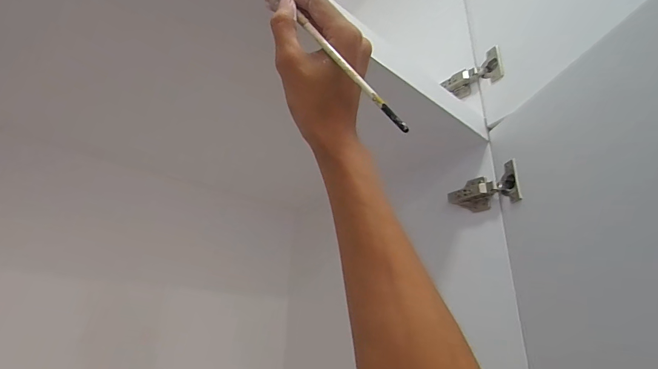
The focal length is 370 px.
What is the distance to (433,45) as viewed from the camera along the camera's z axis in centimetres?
70.4

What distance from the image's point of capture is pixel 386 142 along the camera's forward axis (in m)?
0.702

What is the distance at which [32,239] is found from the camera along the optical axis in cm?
58.3

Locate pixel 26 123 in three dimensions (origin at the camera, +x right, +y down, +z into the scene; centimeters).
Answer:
(-47.0, -9.6, 56.8)

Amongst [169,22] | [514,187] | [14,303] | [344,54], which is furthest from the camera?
[169,22]

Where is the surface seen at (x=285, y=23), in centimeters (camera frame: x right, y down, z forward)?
(-3.3, -12.4, 28.2)

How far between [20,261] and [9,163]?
6.02 inches

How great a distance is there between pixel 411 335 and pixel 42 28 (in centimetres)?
67.3

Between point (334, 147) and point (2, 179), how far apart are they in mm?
569

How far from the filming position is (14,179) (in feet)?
1.853

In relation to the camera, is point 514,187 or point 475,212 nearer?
point 514,187

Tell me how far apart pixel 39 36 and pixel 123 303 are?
460mm

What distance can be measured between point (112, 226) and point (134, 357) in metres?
0.241

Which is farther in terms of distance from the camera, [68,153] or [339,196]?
[68,153]

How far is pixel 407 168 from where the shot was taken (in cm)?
67.7

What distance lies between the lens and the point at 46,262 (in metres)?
0.596

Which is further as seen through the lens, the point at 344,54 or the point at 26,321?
the point at 26,321

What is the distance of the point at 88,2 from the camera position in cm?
59.0

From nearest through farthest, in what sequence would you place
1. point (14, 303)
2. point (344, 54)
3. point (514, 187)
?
1. point (344, 54)
2. point (514, 187)
3. point (14, 303)

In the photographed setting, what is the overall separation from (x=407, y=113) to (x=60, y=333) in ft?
2.300

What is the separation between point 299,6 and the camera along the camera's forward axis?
0.976 feet

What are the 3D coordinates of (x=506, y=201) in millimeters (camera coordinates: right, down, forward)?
(261, 25, 539)

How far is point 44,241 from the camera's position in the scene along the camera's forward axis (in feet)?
1.948
